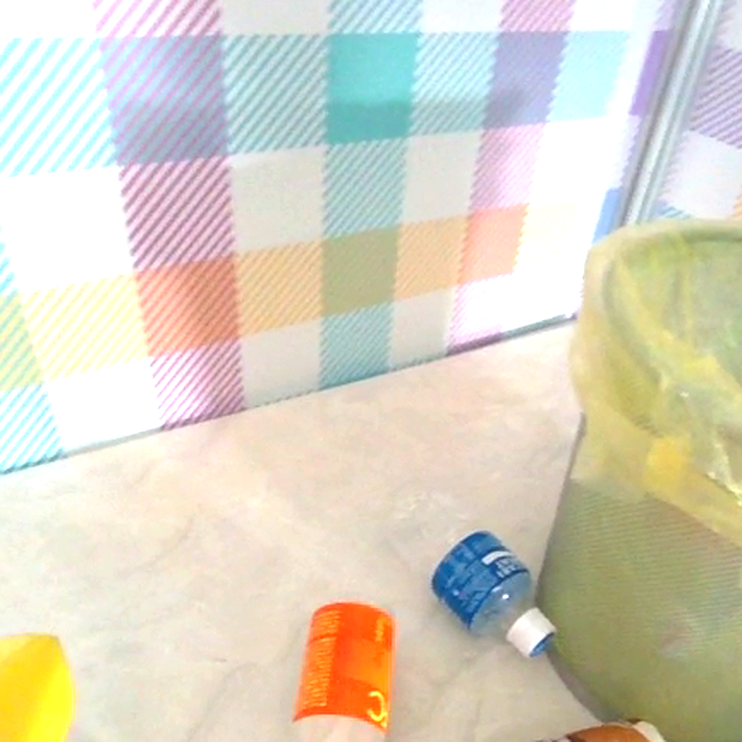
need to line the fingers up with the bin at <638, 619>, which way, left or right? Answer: right
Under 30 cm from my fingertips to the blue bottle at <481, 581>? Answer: no
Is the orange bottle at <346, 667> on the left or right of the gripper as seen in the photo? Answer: left
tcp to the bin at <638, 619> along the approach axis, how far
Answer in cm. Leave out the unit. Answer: 23.6
